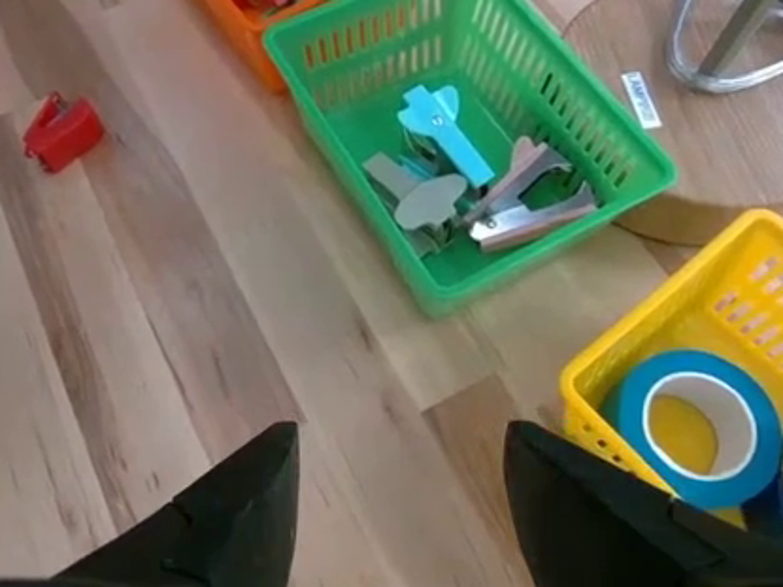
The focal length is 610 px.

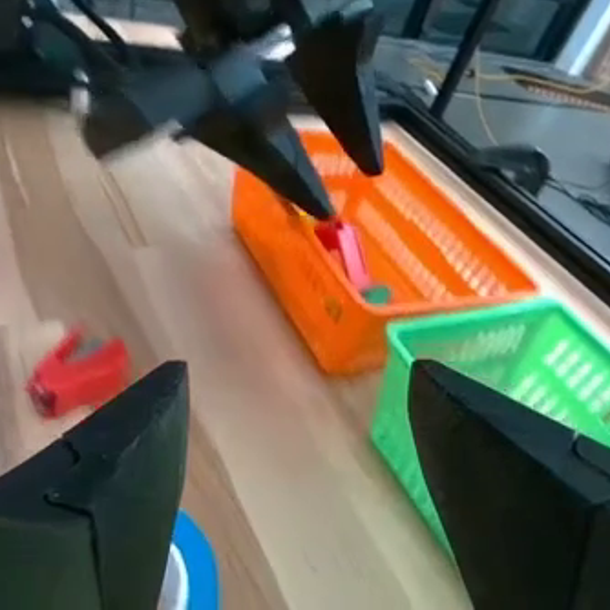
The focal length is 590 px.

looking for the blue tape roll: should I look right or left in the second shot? left
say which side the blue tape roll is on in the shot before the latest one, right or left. right
